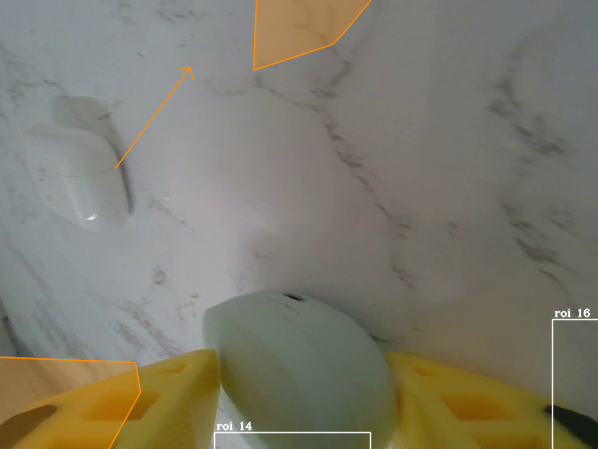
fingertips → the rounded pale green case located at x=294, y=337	1.6 cm
